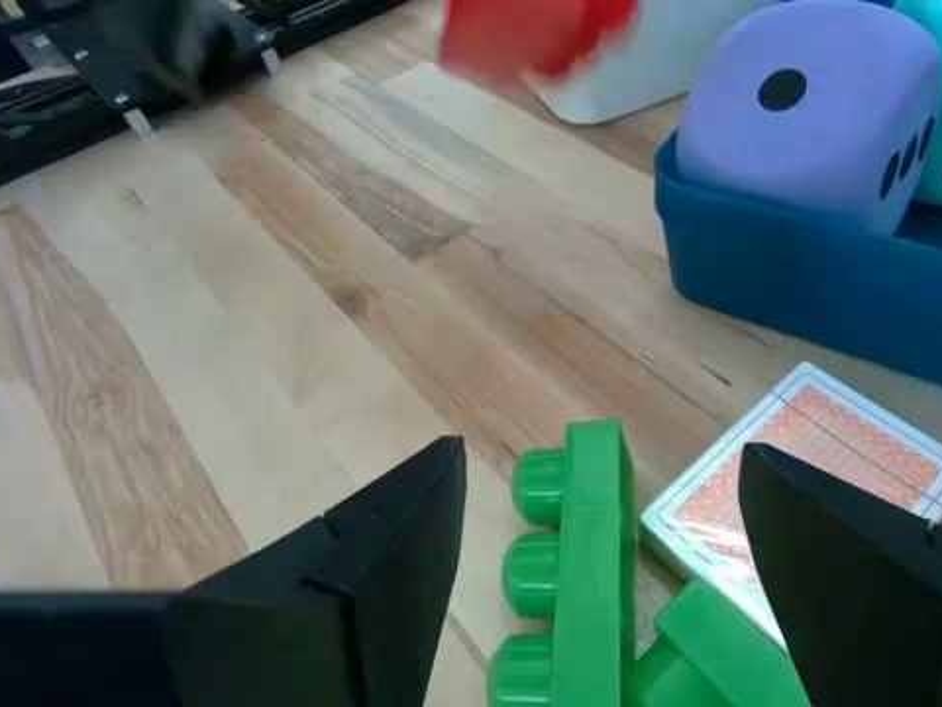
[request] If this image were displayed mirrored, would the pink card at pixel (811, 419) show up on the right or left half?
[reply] left
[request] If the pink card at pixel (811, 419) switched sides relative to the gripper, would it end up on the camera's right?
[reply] no
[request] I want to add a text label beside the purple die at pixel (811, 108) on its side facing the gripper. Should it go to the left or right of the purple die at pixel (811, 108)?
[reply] left
